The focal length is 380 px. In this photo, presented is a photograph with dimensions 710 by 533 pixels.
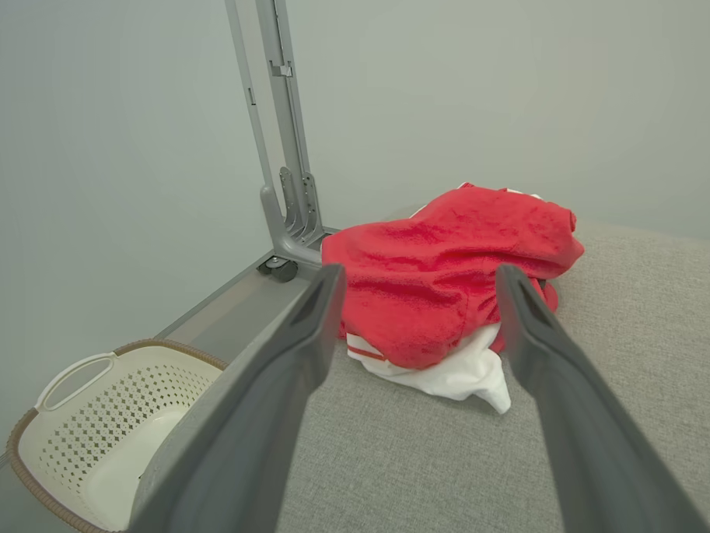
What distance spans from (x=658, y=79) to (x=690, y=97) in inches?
2.42

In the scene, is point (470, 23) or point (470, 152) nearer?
point (470, 23)

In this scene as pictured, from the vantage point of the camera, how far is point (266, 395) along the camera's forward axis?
0.234ft

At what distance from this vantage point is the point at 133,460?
2.201 feet

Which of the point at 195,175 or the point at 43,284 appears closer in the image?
the point at 43,284

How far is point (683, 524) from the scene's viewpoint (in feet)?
0.14

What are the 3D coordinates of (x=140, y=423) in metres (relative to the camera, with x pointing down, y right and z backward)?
(0.265, -0.358, -0.694)

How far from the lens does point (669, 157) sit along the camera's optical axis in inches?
23.56

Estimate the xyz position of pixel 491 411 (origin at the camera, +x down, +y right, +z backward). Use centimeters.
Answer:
(10.1, 9.5, -25.6)

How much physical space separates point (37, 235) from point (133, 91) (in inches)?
9.99

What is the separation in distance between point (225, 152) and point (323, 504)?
2.389ft

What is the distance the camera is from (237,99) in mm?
802

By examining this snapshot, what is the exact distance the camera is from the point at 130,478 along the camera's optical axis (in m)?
0.65

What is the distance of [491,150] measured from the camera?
756mm

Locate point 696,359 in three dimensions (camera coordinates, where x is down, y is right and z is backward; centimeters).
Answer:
(7.3, 26.0, -25.5)

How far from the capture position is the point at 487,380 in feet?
0.81

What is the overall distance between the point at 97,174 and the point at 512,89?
711 millimetres

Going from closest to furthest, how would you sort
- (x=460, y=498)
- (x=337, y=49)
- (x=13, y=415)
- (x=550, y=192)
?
(x=460, y=498), (x=13, y=415), (x=550, y=192), (x=337, y=49)

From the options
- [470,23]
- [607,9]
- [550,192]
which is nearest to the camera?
[607,9]

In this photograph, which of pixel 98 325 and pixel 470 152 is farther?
pixel 470 152

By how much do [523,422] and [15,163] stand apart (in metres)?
0.66

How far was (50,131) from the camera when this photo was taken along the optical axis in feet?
1.81

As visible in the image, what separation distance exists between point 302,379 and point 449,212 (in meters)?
0.24
